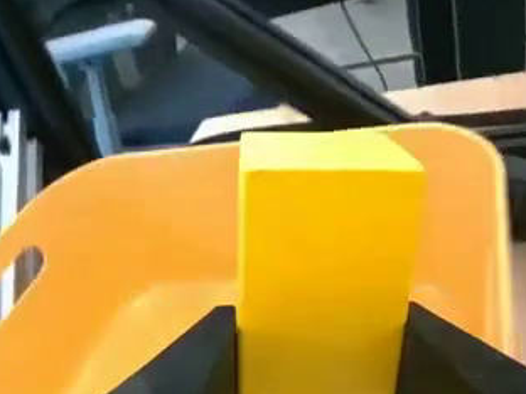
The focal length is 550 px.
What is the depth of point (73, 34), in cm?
114.2
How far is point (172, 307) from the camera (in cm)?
28.5
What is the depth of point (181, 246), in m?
0.282
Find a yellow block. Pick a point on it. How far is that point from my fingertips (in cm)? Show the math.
Where the fingertips would meet: pixel (310, 329), depth ≈ 10.9 cm
Yellow block: pixel (329, 184), depth ≈ 8.6 cm
Forward = object depth - fingertip depth = 8.6 - 10.9 = -2.3 cm
Right of the fingertips ≈ 0.1 cm
Down from the fingertips ≈ -2.7 cm
Straight-line distance = √(forward² + right² + down²) = √((-2.3)² + 0.1² + (-2.7)²) = 3.5 cm
